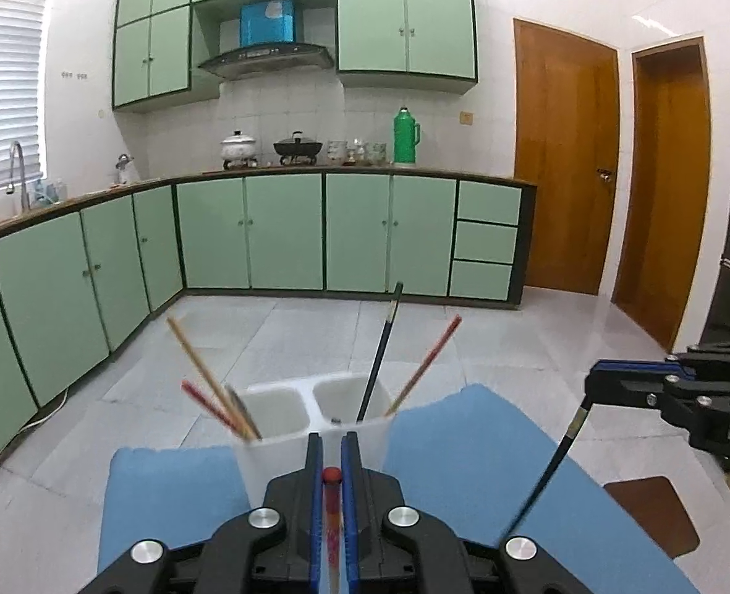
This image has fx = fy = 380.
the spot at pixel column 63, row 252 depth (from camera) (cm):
117
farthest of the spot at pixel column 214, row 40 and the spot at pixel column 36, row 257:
spot at pixel column 214, row 40
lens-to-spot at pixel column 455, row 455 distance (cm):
43
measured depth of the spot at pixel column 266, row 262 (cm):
223
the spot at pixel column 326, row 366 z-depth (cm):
156
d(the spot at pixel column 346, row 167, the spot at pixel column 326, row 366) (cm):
109
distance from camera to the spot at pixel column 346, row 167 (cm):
199
